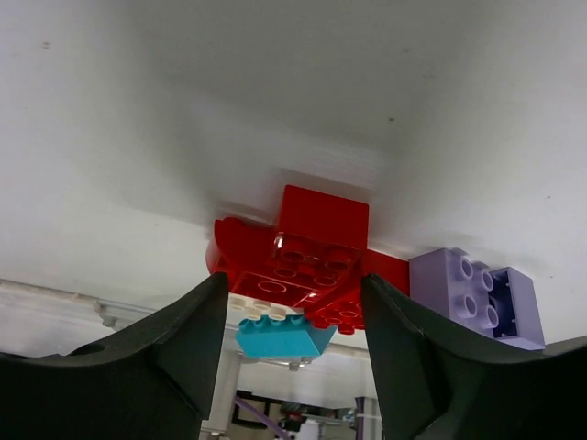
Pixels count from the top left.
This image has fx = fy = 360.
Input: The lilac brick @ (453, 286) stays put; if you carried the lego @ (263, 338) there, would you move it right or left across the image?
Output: right
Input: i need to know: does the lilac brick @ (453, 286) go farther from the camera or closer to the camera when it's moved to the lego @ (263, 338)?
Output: farther
